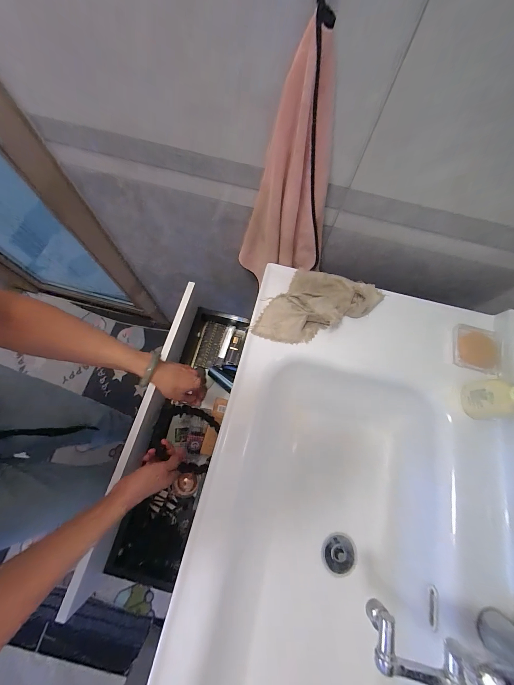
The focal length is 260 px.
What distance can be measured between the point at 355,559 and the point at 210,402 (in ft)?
1.529

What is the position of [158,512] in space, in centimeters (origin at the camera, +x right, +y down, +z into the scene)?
(-21.8, 37.3, 57.7)

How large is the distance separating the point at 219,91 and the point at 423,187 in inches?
14.16

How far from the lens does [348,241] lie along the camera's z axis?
1.729ft

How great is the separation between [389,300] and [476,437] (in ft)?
0.936

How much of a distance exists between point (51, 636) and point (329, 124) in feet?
5.657

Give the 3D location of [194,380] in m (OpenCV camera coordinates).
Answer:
(-0.124, 0.073, 0.517)

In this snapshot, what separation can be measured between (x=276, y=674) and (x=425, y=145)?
0.861 meters

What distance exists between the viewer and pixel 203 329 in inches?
28.71

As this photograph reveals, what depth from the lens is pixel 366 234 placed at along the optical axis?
1.630ft

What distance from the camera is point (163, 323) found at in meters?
1.354

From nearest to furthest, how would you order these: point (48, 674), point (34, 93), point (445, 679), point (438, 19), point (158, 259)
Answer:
point (438, 19)
point (445, 679)
point (34, 93)
point (158, 259)
point (48, 674)

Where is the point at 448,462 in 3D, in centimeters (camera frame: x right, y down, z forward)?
(35.1, 21.9, 46.6)

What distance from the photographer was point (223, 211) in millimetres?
544

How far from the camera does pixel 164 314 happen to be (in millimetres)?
1301

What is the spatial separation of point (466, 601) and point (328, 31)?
29.79 inches

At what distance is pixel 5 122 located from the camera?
47.5 centimetres

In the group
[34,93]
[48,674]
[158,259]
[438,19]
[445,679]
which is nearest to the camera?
[438,19]

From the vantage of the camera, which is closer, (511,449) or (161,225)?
(511,449)

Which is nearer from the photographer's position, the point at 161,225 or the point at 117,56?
the point at 117,56

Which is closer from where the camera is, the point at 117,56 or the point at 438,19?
the point at 438,19

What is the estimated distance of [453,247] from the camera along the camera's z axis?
475 mm

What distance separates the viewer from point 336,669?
0.418 metres
